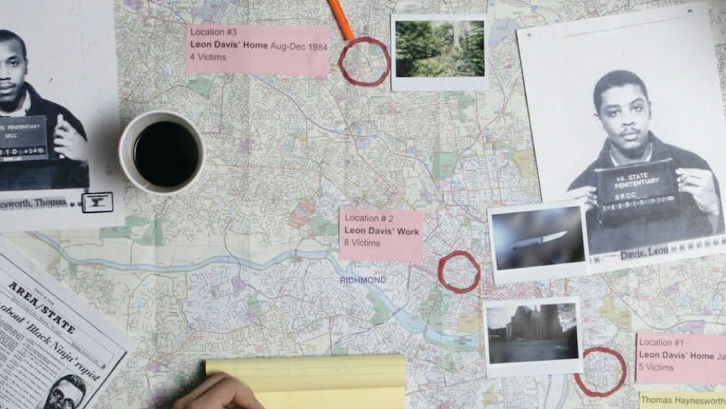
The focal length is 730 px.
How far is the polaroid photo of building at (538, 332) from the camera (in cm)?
92.2
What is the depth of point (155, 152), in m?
0.842
